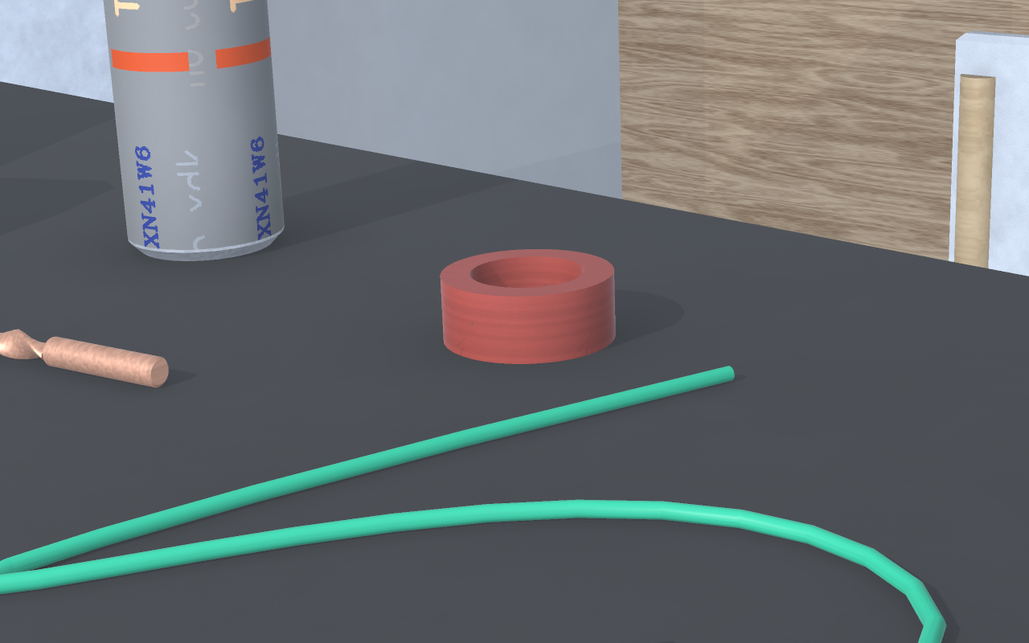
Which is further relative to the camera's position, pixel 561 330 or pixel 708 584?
pixel 561 330

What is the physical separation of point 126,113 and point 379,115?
8.058 feet

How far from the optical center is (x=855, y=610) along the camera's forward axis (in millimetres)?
351

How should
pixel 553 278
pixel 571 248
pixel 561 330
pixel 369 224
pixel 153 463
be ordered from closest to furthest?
pixel 153 463, pixel 561 330, pixel 553 278, pixel 571 248, pixel 369 224

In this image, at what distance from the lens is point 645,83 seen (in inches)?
162.71

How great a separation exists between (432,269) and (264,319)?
68mm

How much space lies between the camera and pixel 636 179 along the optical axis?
13.844 feet

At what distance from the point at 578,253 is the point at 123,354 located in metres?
0.132

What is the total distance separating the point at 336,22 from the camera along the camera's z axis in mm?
3068

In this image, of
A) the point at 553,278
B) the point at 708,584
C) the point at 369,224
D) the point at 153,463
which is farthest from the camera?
the point at 369,224

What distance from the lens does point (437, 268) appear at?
0.594 metres

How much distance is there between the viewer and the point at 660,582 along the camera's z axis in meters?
0.366

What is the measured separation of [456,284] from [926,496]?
6.15 inches

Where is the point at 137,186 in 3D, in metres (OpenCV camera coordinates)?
(-0.124, -0.044, 0.610)

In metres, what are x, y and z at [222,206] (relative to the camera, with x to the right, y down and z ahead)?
(-0.096, -0.038, 0.607)

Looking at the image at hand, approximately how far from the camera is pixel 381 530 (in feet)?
1.287

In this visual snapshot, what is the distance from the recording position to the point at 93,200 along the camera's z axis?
0.706 meters

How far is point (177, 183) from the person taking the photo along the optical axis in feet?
1.978

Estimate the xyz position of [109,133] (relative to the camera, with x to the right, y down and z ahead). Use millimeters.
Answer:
(-182, -84, 832)

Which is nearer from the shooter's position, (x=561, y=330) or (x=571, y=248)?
(x=561, y=330)

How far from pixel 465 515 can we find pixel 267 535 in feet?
0.138

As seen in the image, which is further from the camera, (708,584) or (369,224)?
(369,224)

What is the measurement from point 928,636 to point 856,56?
352.4cm
